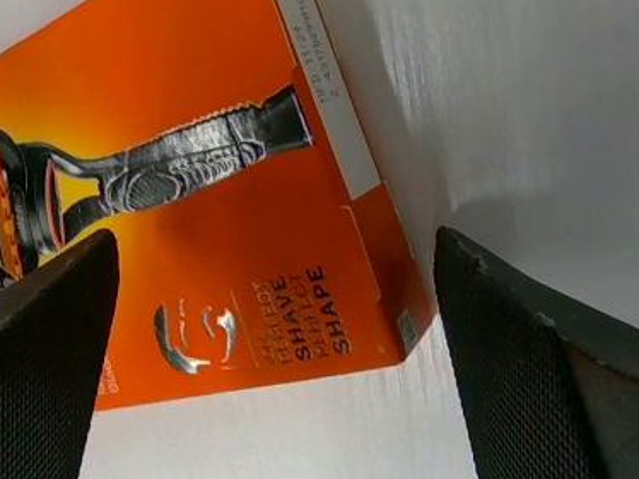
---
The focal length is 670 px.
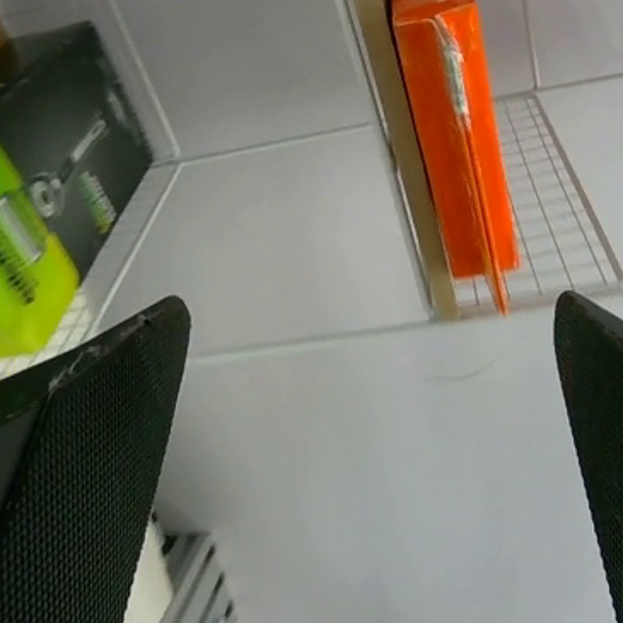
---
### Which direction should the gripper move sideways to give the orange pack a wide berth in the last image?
left

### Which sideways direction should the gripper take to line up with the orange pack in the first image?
left

